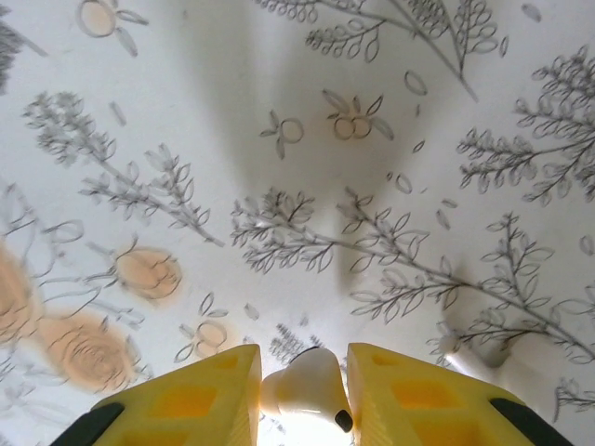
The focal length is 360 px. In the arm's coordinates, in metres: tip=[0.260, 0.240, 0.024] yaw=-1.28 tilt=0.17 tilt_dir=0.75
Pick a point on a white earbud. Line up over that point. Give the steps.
White earbud: at (307, 383)
Going straight down, the gripper lands at: (304, 360)
Offset right in the image ≈ 0.000 m
Offset up in the image ≈ -0.002 m
Image right, in the arm's axes = (cos(yaw), sin(yaw)) = (cos(-1.28), sin(-1.28)) = (0.287, -0.958)
Image up, in the arm's axes = (-sin(yaw), cos(yaw)) = (0.958, 0.287)
Move = offset right · image right + offset up · image up = 0.000 · (0.287, -0.958) + (-0.002) · (0.958, 0.287) = (-0.002, -0.001) m
Target = tip + move = (0.260, 0.240) + (-0.002, -0.001) = (0.258, 0.239) m
Distance to move = √((-0.002)² + (-0.001)²) = 0.002 m
Lined up before the move (within 0.02 m)? 0.002 < 0.02, so yes
